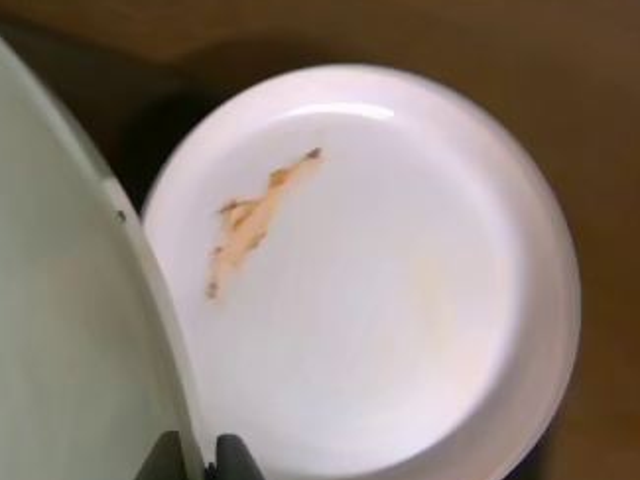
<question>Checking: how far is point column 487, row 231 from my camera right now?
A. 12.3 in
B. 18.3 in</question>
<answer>A</answer>
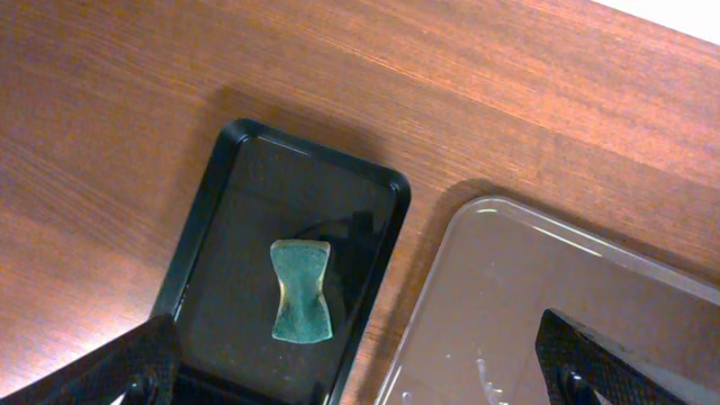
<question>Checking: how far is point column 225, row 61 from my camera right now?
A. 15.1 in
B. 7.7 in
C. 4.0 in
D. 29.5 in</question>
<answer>A</answer>
